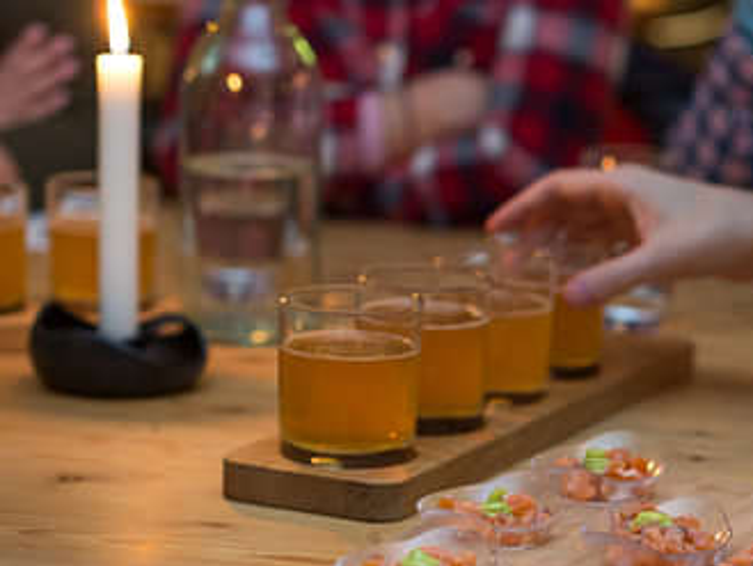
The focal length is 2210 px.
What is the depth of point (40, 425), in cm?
114.4
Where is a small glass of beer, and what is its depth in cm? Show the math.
Position in the image: (349, 376)
Endpoints: (349, 285), (349, 466)
Span in pixels = 466 - 285 = 181 px
Real span ~ 8.5 cm
Distance = focal length * real span / span in pixels = 2210 * 8.5 / 181 = 103.8 cm
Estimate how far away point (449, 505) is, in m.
0.975
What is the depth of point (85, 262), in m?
1.331
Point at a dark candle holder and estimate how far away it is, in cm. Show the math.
Position in the image: (115, 360)
Endpoints: (30, 351), (204, 363)
Span in pixels = sqrt((204 - 30)**2 + (363 - 351)**2) = 174 px
Real span ~ 9.4 cm
Distance = focal length * real span / span in pixels = 2210 * 9.4 / 174 = 119.4 cm
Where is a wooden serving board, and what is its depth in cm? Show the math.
Position in the image: (463, 450)
Endpoints: (230, 496), (692, 367)
Span in pixels = sqrt((692 - 230)**2 + (496 - 367)**2) = 480 px
Real span ~ 23.5 cm
Distance = focal length * real span / span in pixels = 2210 * 23.5 / 480 = 108.2 cm
